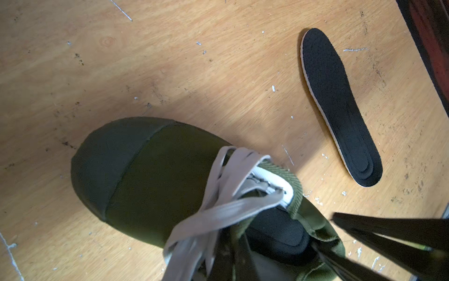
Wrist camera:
How far do the fingertips need to slide left or right to match up with the insole at (325, 73)? Reply in plain English.
=> Close to 14.6 centimeters right.
How far ahead of the fingertips is the insole at (325, 73), measured along the gripper's pointing direction? Reply in plain English.
=> Still 19.3 centimeters.
which way in the cam pic up or down so the jaws face the insole at (325, 73)
Reply in plain English.
=> Up, in the camera frame.
